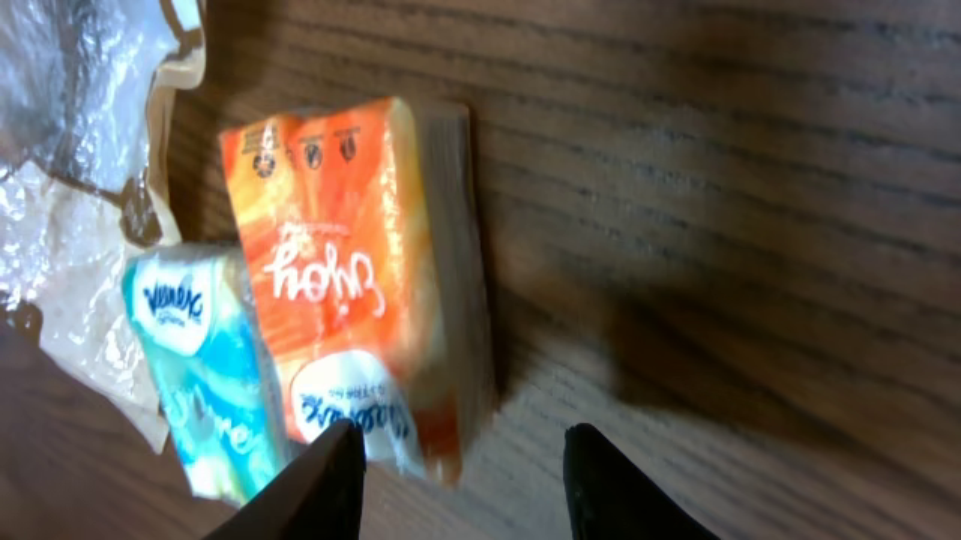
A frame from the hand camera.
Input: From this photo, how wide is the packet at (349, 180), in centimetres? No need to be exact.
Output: 5 centimetres
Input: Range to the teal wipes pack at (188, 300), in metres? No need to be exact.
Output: 0.12 metres
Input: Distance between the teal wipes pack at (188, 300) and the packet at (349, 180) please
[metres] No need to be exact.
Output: 0.06 metres
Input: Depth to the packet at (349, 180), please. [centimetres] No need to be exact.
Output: 9 centimetres
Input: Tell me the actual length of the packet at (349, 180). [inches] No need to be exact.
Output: 3 inches
